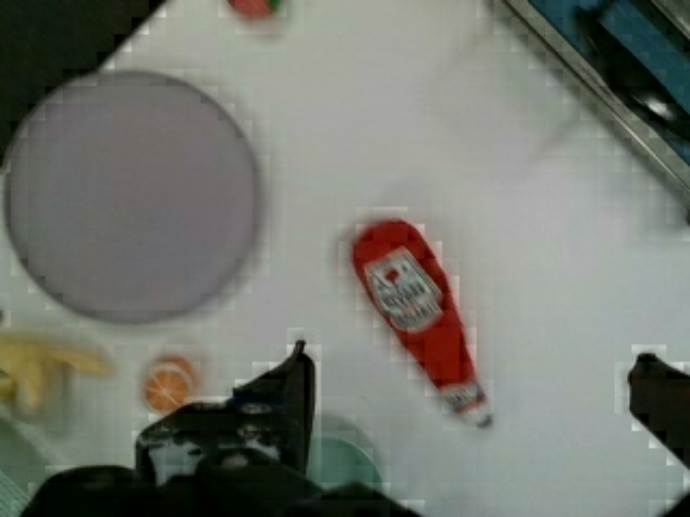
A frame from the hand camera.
1. Range to the spot at pixel (233, 93)? Report lengths in meters. Use a full sentence.
In this image, the depth of the spot at pixel (233, 93) is roughly 0.622 m.
2. Range to the spot at pixel (632, 494)? Report lengths in meters. Use a full sentence.
In this image, the depth of the spot at pixel (632, 494) is roughly 0.652 m.
3. Range to the spot at pixel (477, 33)? Report lengths in meters. Use a full sentence.
In this image, the depth of the spot at pixel (477, 33) is roughly 0.627 m.
4. Range to the spot at pixel (509, 397)? Report lengths in meters. Use a full sentence.
In this image, the depth of the spot at pixel (509, 397) is roughly 0.651 m.
